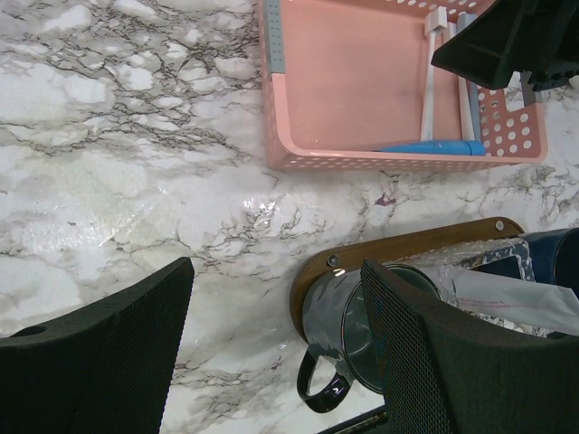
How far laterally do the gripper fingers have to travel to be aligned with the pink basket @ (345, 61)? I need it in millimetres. 65 right
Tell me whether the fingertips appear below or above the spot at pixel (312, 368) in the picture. Above.
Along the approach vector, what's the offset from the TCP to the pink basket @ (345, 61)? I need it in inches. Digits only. 12.0
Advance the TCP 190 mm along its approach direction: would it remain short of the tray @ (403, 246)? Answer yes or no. No.
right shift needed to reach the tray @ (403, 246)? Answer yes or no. Yes.
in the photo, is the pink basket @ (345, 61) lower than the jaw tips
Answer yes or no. No.
